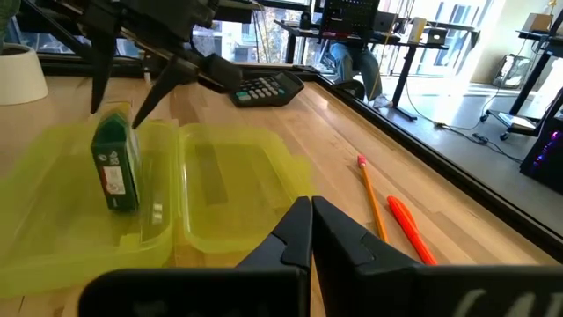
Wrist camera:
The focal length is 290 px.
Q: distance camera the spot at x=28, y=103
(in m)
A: 0.458
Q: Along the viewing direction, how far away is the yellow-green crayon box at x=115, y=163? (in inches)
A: 9.8
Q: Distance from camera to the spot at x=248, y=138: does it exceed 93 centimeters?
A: No
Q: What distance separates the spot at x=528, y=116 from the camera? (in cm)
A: 331.2
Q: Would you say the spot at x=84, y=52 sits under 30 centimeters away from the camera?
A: No
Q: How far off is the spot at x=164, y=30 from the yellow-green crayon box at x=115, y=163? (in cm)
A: 13.0
